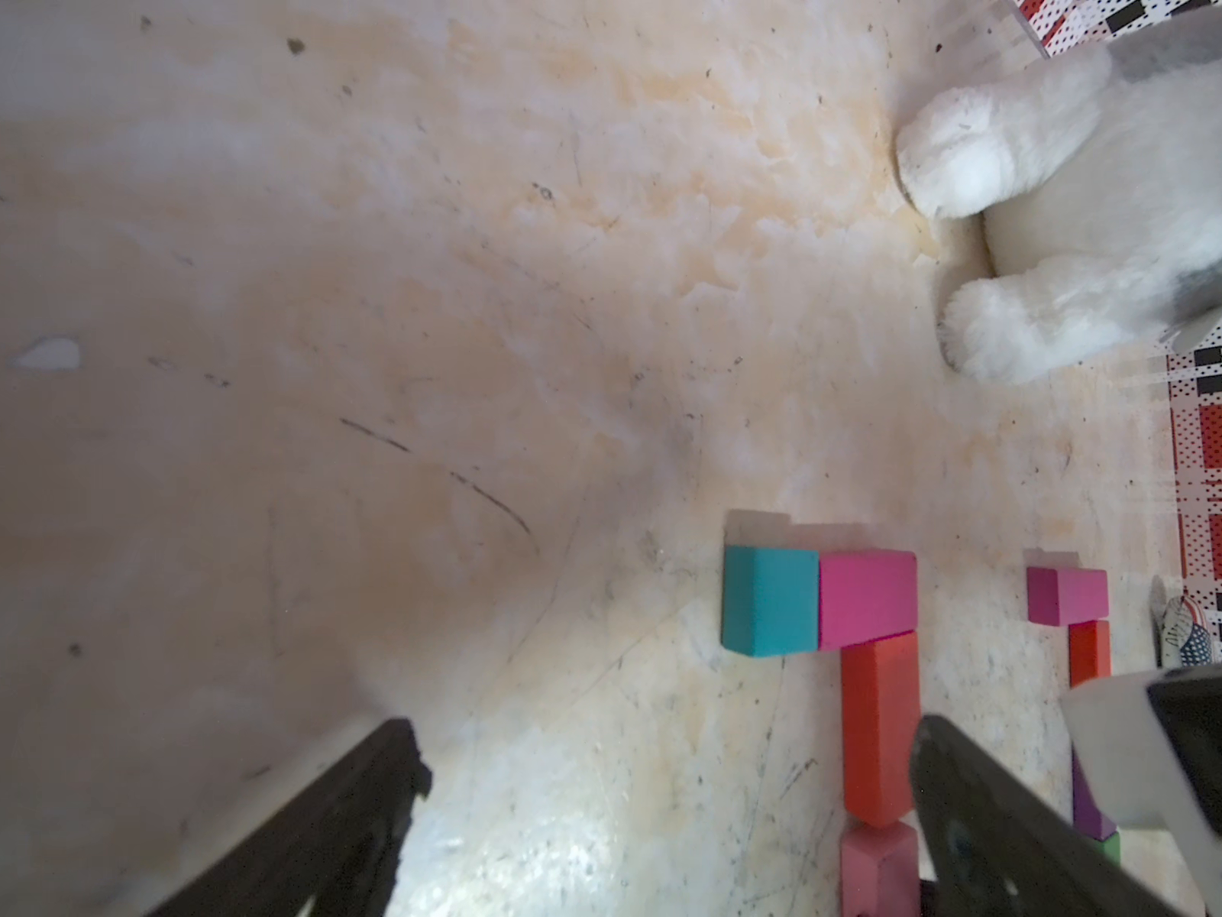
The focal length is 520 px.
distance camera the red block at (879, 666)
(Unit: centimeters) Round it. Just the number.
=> 18
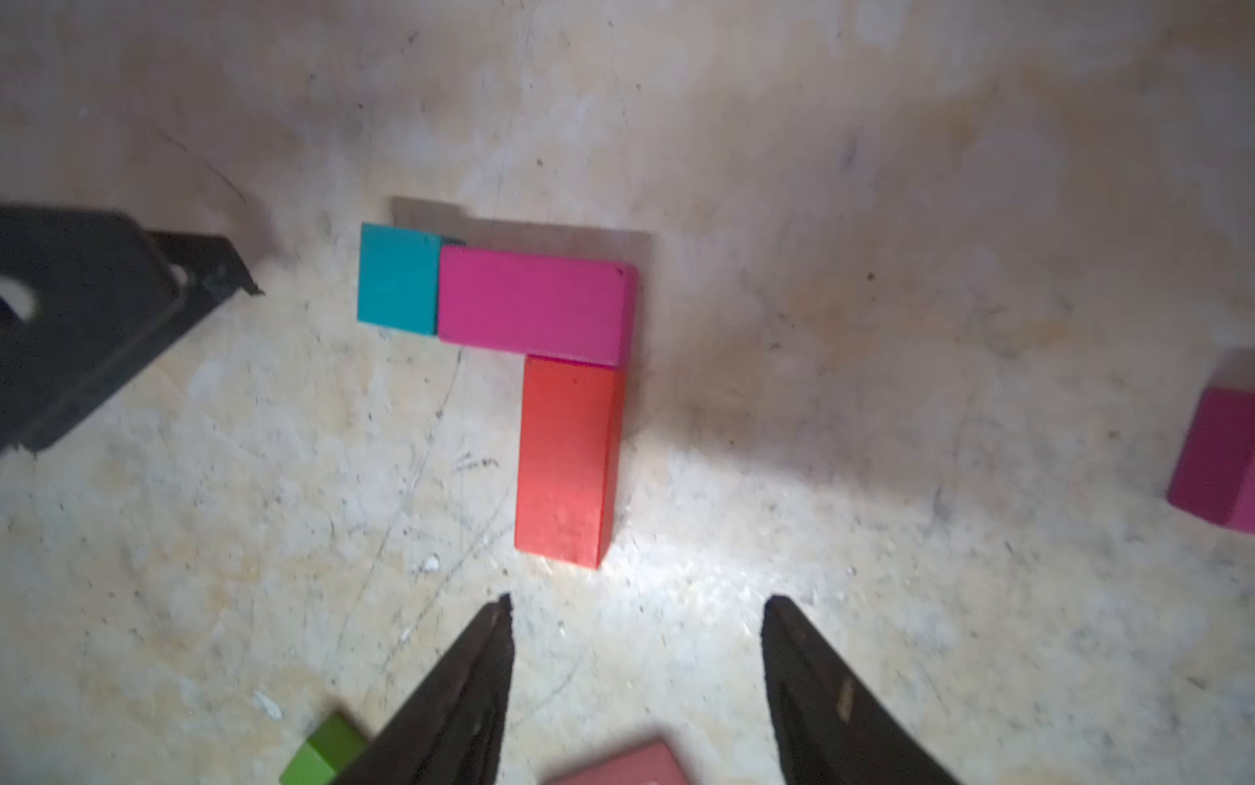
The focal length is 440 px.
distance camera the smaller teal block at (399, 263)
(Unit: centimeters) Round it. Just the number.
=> 14
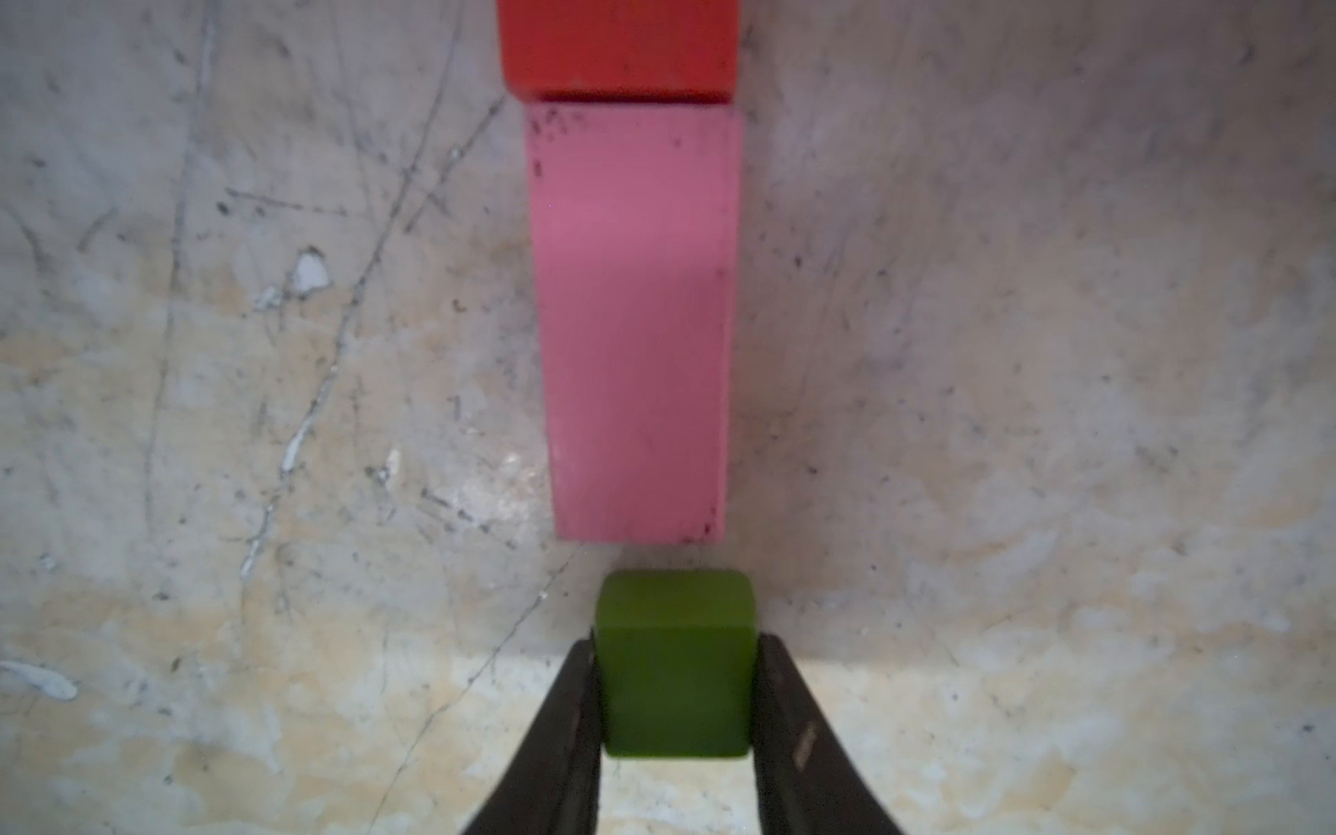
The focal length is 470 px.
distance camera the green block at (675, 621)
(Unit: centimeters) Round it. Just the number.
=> 8
